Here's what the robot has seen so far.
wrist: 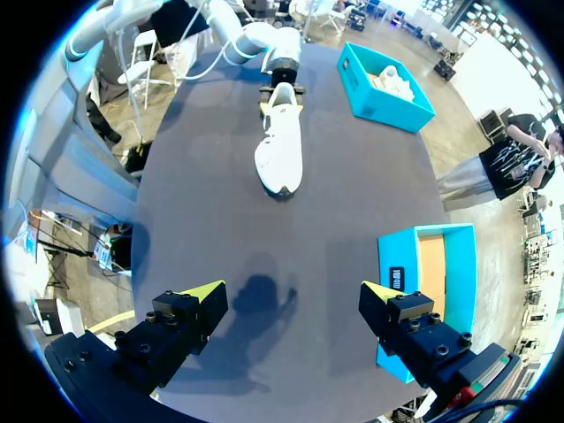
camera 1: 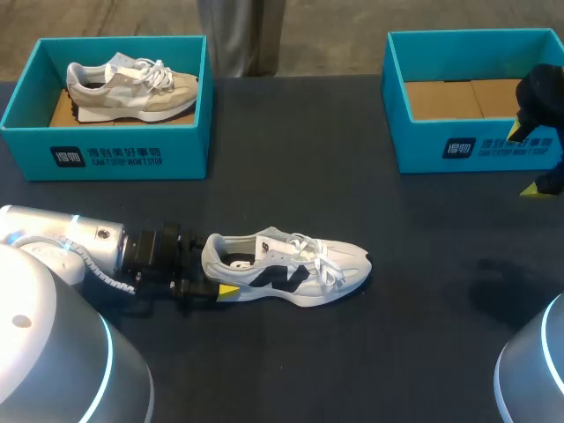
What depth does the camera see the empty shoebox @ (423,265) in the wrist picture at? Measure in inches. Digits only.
16.4

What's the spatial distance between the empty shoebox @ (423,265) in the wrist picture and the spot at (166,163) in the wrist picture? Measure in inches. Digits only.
31.2

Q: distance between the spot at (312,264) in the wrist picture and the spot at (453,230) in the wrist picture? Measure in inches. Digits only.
17.3

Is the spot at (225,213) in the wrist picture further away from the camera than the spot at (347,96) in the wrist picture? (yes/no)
No.

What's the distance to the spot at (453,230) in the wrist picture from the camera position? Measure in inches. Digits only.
14.7

